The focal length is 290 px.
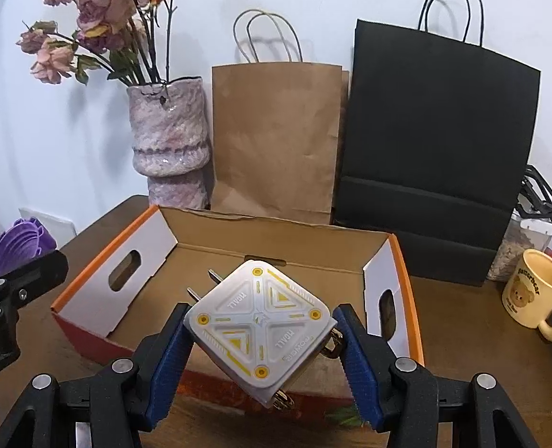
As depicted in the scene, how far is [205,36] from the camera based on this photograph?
407 millimetres

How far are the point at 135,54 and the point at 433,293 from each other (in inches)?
20.97

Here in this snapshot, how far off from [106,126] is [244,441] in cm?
64.1

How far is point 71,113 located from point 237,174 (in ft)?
1.634

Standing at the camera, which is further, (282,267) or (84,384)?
(282,267)

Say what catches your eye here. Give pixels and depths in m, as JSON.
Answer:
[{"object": "lid", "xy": [15, 246], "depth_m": 0.122}]

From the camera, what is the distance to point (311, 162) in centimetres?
40.1

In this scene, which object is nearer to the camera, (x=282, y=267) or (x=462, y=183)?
(x=462, y=183)

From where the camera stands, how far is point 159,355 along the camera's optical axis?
0.245 ft

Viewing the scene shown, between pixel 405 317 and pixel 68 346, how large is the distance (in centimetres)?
35.3

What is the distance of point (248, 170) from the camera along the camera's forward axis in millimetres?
441

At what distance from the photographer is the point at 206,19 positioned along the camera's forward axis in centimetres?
39.0

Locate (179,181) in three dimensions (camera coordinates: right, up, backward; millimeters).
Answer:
(-154, 69, -446)

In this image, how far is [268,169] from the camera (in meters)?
0.424

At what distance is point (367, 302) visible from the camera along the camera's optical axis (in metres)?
0.323

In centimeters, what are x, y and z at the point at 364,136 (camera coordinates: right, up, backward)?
(10.6, 10.5, -32.7)

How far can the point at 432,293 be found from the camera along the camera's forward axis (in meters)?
0.351

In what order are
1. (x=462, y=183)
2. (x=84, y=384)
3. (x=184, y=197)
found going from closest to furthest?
(x=84, y=384), (x=462, y=183), (x=184, y=197)
